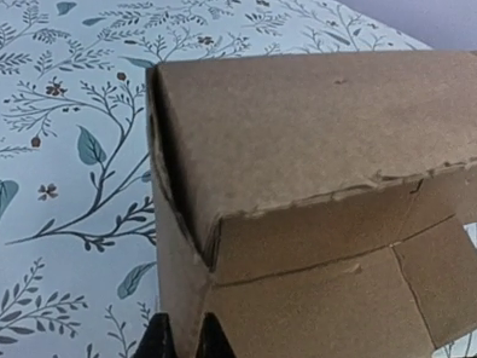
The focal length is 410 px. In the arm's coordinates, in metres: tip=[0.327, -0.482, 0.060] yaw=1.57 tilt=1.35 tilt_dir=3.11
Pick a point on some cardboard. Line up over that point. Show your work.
Cardboard: at (320, 180)
Where the gripper would land: (185, 333)
Offset right in the picture ≈ 0.011 m
Offset up in the picture ≈ -0.001 m
Picture right, in the arm's axes = (cos(yaw), sin(yaw)) = (cos(1.57), sin(1.57)) = (0.001, 1.000)
Picture up, in the arm's axes = (-sin(yaw), cos(yaw)) = (-1.000, 0.001)
Move = offset right × picture right + offset up × picture up = 0.011 × (0.001, 1.000) + (-0.001) × (-1.000, 0.001) = (0.001, 0.011) m
New position = tip + move = (0.327, -0.482) + (0.001, 0.011) = (0.328, -0.471) m
Length of the move = √(0.001² + 0.011²) = 0.011 m
Lined up to begin with (within 0.02 m)? 0.011 < 0.02, so yes
